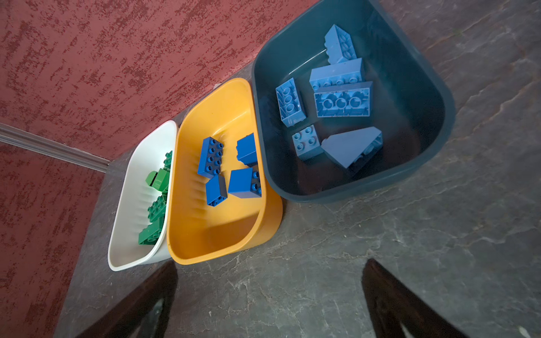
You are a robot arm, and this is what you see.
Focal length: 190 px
- how much further is the point at <86, 106> than the point at <397, 315> from the cam
A. 439 millimeters B. 789 millimeters
- A
- What's the depth of the point at <80, 241> in this frame?
A. 608 millimeters B. 78 millimeters C. 307 millimeters D. 155 millimeters
- A
- Would you say the point at <407, 307> lies more than 40 millimeters from where the camera is?
A. Yes B. No
- A
- What distance is the point at <327, 90> from the camera at?
A. 510 millimeters B. 1119 millimeters C. 233 millimeters
- C
- Could you estimate how far the point at <111, 49> is from the camera?
A. 1101 millimeters B. 393 millimeters C. 658 millimeters
- B
- Distance of the point at <456, 179> from camera < 90 millimeters?
A. No B. Yes
- A
- Q: distance between the point at <80, 241> and the point at <456, 179>?
A. 912 millimeters B. 216 millimeters C. 1873 millimeters D. 444 millimeters
- A
